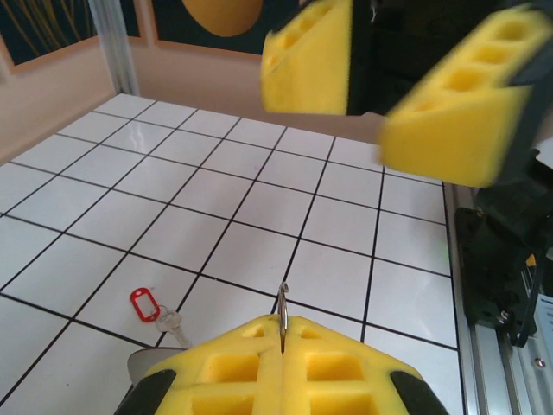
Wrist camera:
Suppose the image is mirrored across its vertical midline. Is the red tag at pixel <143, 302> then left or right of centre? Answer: right
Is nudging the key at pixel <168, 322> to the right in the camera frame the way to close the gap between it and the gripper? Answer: yes
